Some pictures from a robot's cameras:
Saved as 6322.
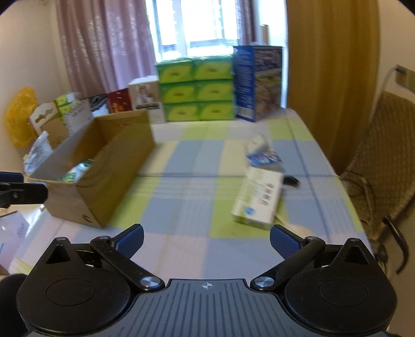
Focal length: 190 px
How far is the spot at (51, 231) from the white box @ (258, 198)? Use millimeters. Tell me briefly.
491 mm or so.
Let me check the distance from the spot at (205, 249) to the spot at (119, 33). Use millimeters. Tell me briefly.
Around 1787 mm, point to point.
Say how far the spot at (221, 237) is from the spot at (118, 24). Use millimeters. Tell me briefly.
Roughly 1808 mm in a straight line.
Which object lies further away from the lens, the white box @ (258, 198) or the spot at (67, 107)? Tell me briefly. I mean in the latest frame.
The spot at (67, 107) is more distant.
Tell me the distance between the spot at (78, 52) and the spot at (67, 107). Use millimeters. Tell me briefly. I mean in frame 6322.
It's about 701 mm.
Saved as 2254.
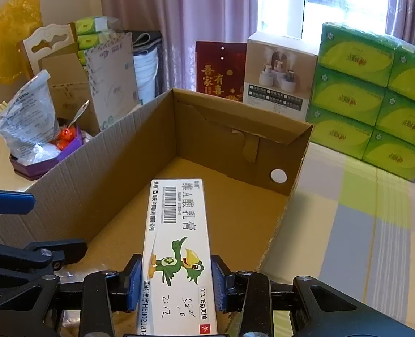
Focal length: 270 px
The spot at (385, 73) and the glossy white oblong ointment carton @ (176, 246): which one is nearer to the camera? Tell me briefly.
Looks like the glossy white oblong ointment carton @ (176, 246).
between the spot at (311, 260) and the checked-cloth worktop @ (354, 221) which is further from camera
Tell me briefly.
The checked-cloth worktop @ (354, 221), it's more distant.
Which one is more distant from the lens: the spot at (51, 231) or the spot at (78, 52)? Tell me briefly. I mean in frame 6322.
The spot at (78, 52) sits farther back.
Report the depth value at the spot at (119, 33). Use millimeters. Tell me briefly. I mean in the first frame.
Roughly 1181 mm.
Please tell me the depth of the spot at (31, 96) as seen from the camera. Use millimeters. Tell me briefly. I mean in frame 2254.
The spot at (31, 96) sits about 829 mm away.
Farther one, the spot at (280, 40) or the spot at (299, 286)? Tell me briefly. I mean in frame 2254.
The spot at (280, 40).
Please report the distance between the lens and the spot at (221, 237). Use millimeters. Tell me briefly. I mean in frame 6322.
Looks like 331 mm.
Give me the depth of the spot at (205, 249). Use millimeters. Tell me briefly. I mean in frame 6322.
It's about 315 mm away.
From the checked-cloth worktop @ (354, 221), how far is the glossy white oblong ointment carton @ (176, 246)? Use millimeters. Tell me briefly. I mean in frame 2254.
Roughly 337 mm in a straight line.
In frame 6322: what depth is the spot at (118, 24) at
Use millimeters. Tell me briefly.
1126 mm, roughly.
